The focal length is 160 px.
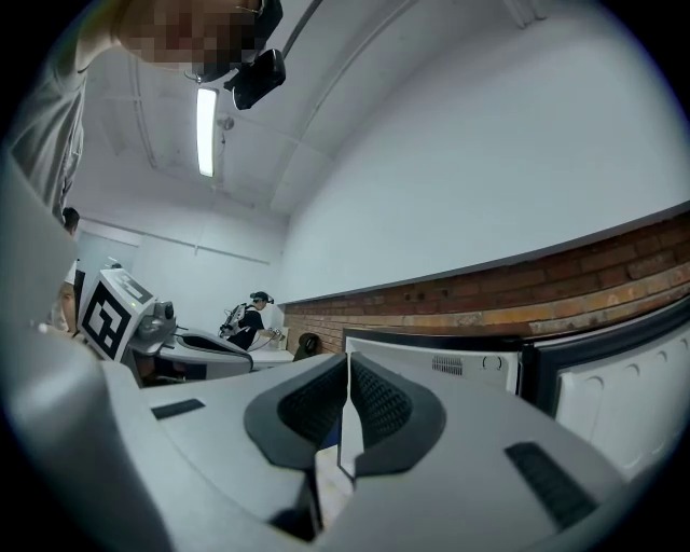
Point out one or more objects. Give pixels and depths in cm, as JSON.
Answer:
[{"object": "fridge", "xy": [453, 367], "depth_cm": 35.4}]

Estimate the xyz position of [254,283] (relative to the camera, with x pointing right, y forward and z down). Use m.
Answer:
(-1.626, 2.588, 0.134)

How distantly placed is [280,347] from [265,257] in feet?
5.231

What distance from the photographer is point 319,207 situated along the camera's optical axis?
171.0 cm

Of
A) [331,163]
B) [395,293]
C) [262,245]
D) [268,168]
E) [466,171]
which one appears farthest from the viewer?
[262,245]

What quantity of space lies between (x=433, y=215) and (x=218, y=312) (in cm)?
300.2

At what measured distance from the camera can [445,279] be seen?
0.632 metres

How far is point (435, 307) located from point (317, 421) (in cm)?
70.4

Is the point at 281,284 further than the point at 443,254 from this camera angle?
Yes

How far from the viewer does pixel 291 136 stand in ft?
4.699

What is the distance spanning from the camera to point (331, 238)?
1299 millimetres

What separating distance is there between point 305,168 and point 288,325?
226.6 centimetres

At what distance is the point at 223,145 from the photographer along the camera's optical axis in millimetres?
1498

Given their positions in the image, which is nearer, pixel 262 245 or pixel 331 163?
pixel 331 163

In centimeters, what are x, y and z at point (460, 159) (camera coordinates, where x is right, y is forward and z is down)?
(45.1, 49.5, -46.9)

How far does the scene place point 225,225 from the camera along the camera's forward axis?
2393 millimetres

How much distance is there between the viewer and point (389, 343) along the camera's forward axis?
30.7 centimetres

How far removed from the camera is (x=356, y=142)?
4.297 feet
